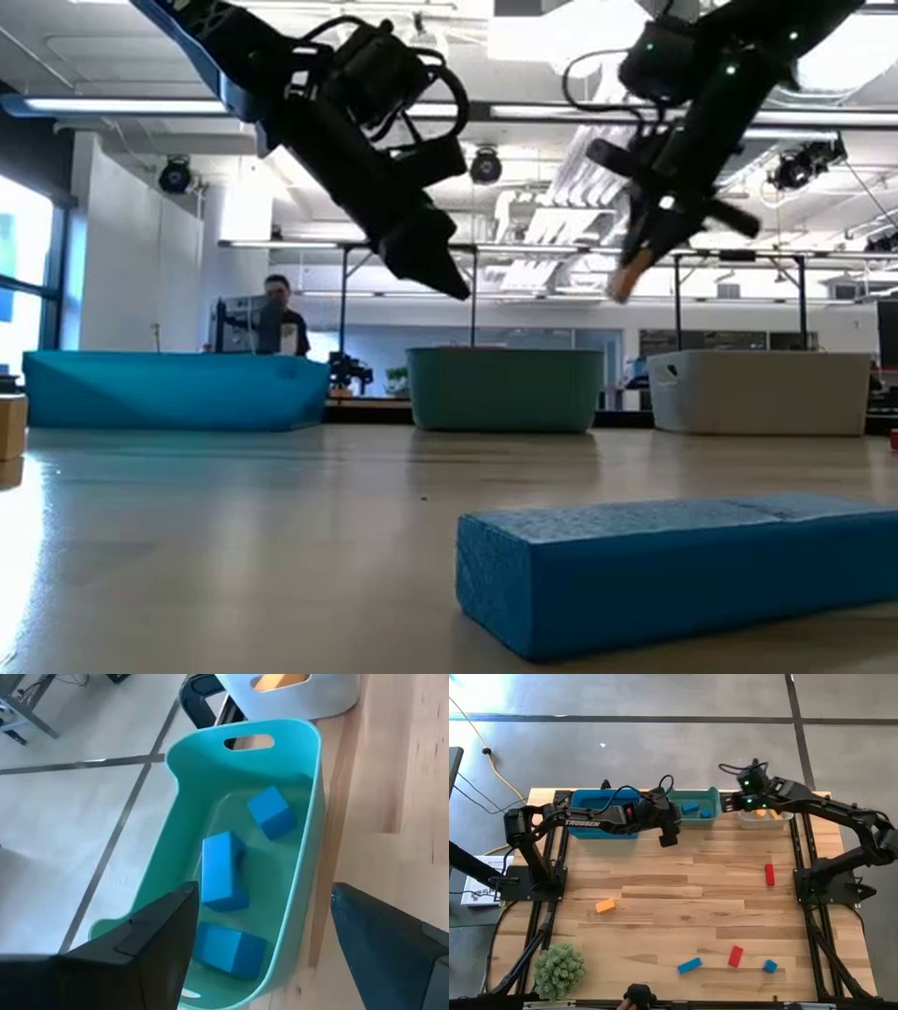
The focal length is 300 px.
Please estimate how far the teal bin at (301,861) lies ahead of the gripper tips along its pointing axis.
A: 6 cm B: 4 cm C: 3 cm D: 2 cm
A
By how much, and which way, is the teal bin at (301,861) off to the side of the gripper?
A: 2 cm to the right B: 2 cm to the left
A
